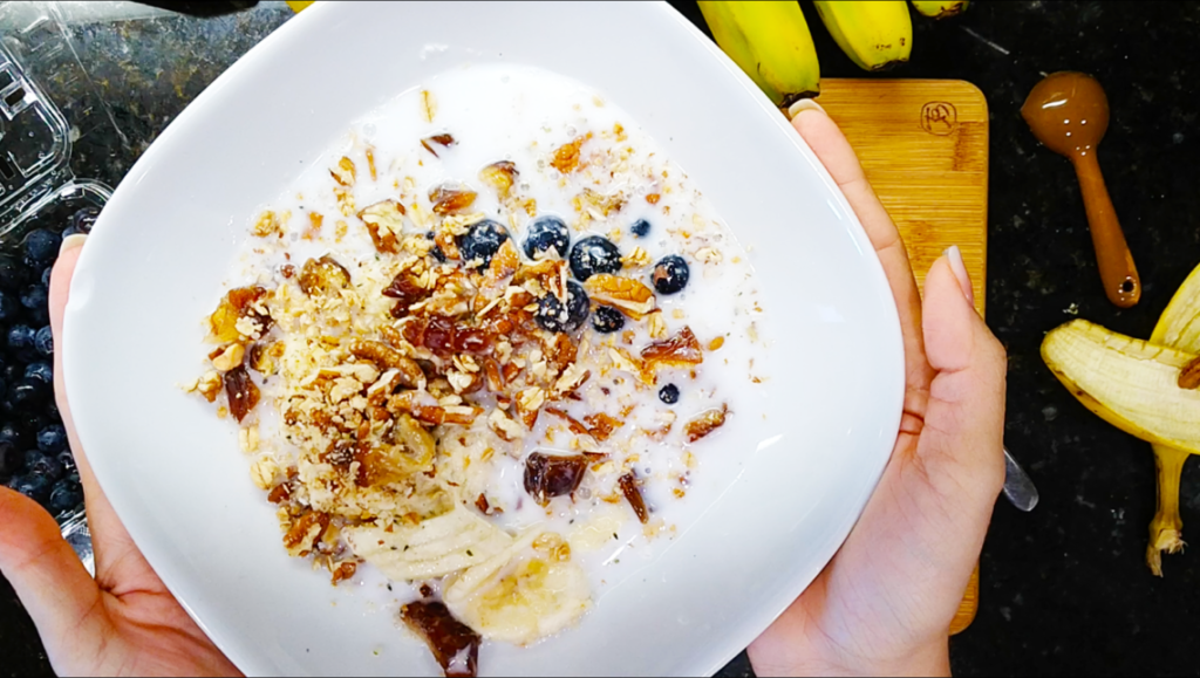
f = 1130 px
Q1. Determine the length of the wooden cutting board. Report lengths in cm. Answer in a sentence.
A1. The estimate for the length of the wooden cutting board is 24.9 cm.

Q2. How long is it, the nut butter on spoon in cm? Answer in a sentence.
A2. The overall length of the nut butter on spoon works out to 11.5 cm.

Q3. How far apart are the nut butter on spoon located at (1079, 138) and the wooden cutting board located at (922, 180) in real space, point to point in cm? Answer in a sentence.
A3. The straight-line distance between the nut butter on spoon located at (1079, 138) and the wooden cutting board located at (922, 180) is 8.4 cm.

